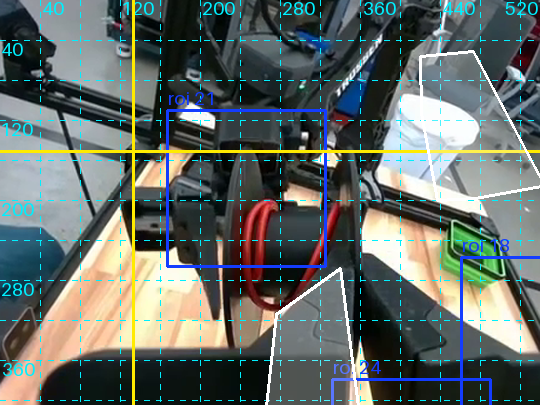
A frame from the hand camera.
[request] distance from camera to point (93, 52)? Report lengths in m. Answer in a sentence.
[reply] The image puts point (93, 52) at a depth of 2.52 m.
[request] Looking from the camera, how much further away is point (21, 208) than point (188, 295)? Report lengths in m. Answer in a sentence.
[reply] Behind point (188, 295), at a greater camera distance, sits point (21, 208), by 1.02 m.
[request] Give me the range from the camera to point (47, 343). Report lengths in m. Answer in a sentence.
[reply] By my estimate, point (47, 343) is 0.43 m from the camera.
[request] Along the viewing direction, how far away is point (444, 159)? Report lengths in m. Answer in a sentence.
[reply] The distance from the camera to point (444, 159) is 1.90 m.
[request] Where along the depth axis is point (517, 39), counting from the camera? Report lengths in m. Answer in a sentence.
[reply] The distance between the lens and point (517, 39) is 2.51 m.
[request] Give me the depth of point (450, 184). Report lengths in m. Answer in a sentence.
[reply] Along the camera's viewing axis, point (450, 184) is 2.68 m out.
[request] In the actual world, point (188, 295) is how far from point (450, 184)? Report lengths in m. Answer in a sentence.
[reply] The estimated distance from point (450, 184) to point (188, 295) is 2.59 m.
